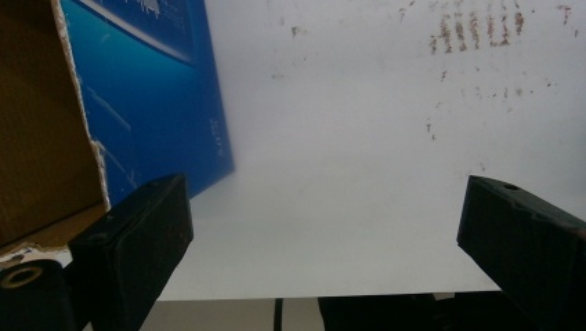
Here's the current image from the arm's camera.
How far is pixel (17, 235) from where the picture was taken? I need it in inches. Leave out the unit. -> 6.9
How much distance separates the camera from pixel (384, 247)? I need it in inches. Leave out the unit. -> 11.4
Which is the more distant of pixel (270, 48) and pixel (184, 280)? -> pixel (184, 280)
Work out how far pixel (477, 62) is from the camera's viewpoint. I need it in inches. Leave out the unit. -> 9.8
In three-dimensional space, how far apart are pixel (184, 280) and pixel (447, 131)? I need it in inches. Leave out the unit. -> 11.9
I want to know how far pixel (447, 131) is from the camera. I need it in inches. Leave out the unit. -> 10.3
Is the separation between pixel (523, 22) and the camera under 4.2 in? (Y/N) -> N
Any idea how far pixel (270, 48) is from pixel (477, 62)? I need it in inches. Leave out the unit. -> 6.9
